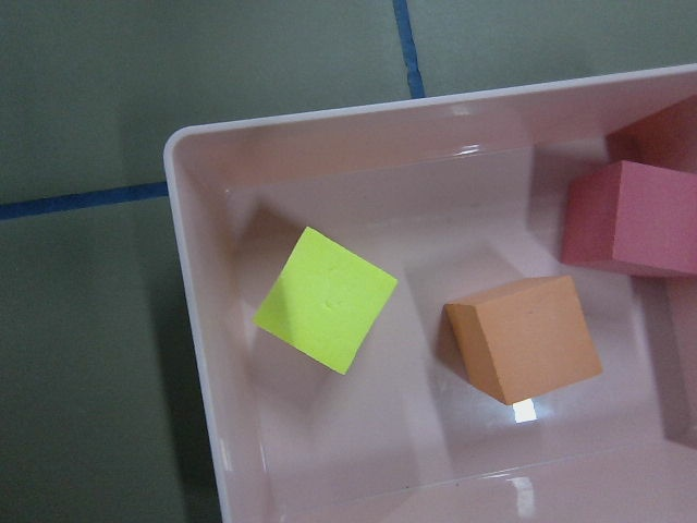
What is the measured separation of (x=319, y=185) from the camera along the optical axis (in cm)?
35.1

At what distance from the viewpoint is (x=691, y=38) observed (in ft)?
1.245

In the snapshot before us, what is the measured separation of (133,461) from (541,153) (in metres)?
0.353

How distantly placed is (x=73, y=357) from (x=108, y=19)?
0.233 meters

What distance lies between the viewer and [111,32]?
349 mm

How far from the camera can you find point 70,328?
338mm

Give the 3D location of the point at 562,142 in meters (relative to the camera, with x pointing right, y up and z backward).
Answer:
(0.154, 0.088, -0.365)

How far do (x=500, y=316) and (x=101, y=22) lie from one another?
1.084 ft

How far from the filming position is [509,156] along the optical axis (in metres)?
0.362

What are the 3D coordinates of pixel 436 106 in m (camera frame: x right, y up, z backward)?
(0.045, 0.081, -0.260)

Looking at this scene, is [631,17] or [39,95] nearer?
[39,95]

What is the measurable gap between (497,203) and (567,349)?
11.5 centimetres

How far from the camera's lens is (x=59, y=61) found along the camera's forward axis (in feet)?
1.134

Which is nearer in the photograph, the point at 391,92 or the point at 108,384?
the point at 108,384

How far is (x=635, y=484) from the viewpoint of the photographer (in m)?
0.320

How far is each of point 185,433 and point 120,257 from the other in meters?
0.126

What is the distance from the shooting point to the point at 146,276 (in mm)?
343

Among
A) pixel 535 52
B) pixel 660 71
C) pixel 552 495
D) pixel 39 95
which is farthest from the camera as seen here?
pixel 535 52

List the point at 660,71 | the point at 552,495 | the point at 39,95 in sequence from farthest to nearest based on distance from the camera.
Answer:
1. the point at 39,95
2. the point at 552,495
3. the point at 660,71

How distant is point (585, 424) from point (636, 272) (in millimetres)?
111

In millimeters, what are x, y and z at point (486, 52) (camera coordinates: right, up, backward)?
(100, 153, -367)

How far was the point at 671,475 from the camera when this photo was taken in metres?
0.322

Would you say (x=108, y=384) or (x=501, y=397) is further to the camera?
(x=108, y=384)
